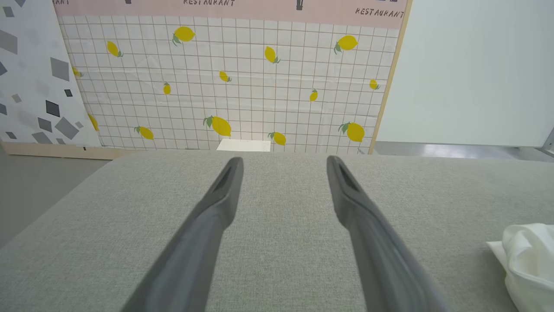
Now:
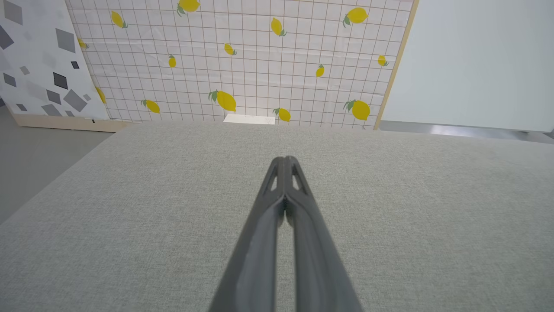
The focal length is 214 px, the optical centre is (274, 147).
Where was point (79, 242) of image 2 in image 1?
[59, 294]
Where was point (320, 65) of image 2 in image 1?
[313, 89]
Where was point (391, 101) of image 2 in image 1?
[385, 122]
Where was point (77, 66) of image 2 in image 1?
[70, 94]
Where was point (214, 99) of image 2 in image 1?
[209, 125]
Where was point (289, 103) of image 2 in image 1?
[284, 127]
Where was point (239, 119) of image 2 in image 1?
[234, 145]
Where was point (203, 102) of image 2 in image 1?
[197, 128]
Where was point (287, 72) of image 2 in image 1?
[282, 97]
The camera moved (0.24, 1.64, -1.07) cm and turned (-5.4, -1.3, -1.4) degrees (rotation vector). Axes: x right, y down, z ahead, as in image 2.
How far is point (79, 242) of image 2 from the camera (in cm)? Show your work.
Same point in image 1: (59, 294)
Lens distortion: too large to triangulate
Estimated depth ≈ 20.8 cm
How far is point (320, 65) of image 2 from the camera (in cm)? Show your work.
Same point in image 1: (313, 89)
Lens distortion: small
Corrected for the turn = (313, 89) rotated by (5.4, 1.3, 1.4) degrees = (321, 67)
Disparity in y = 67 - 65 = 2 px, too small to triangulate
Estimated depth ≈ 81.3 cm
